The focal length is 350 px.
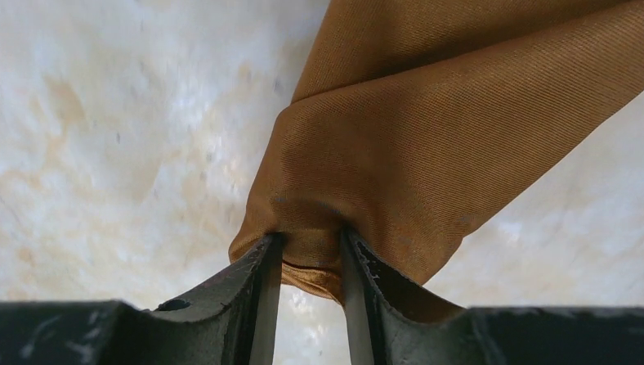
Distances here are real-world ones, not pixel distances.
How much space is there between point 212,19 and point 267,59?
0.022 m

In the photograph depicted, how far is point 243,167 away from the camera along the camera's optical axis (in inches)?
5.70

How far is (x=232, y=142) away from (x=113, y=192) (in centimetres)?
6.8

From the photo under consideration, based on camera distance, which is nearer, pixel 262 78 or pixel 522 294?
pixel 262 78

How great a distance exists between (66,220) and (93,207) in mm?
22

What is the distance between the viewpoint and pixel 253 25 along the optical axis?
0.379ft

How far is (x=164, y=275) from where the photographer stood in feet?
0.615

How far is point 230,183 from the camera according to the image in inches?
5.91

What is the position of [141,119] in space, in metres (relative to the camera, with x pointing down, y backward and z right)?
(-0.025, -0.140, -0.072)

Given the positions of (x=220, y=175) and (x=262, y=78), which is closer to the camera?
(x=262, y=78)

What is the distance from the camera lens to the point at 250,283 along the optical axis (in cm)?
8.6

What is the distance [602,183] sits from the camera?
0.127m

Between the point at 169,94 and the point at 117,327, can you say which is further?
the point at 169,94

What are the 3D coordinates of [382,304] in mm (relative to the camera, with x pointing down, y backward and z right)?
(25, -73, 13)

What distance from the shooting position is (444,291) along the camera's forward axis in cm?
16.5

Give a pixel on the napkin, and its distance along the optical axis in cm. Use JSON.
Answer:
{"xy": [432, 134], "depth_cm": 11.9}

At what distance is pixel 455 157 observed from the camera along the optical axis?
12.2 centimetres

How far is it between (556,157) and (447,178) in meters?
0.037
